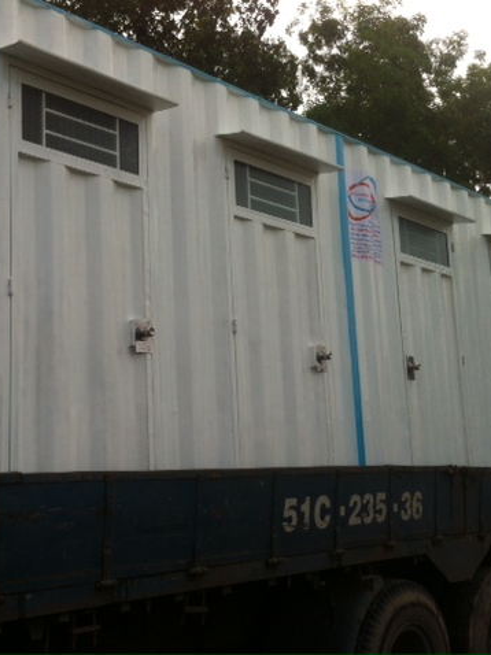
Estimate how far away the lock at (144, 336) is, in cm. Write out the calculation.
Opposite edges: (142, 318), (142, 354)
Physical size: about 17.3 cm
Apparent size = 354 - 318 = 36 px
Focal length: about 890 px
Depth = focal length * physical size / apparent size = 890 * 17.3 / 36 = 427.7 cm
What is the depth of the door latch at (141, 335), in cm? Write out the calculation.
Opposite edges: (142, 318), (142, 353)
Physical size: about 17.1 cm
Apparent size = 353 - 318 = 35 px
Depth = focal length * physical size / apparent size = 890 * 17.1 / 35 = 434.8 cm
